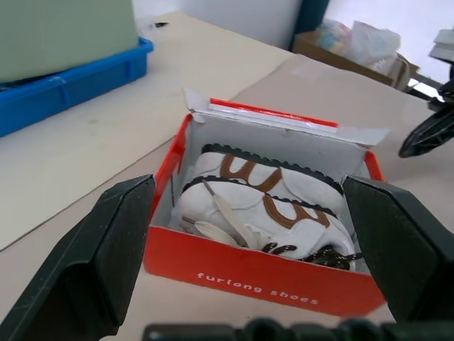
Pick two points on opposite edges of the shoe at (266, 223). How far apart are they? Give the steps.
Actual span ≈ 15.4 cm
Opposite edges: (180, 197), (354, 250)
Span in pixels = √((354 - 180)² + (250 - 197)²) = 182 px
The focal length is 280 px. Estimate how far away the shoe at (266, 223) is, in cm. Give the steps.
Distance from the camera = focal length × actual span / span in pixels = 280 × 15.4 / 182 = 23.7 cm
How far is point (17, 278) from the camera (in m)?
0.24
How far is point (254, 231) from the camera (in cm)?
23.0
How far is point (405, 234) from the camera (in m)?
0.07
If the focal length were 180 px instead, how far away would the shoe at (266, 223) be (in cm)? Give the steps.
Distance from the camera = focal length × actual span / span in pixels = 180 × 15.4 / 182 = 15.2 cm
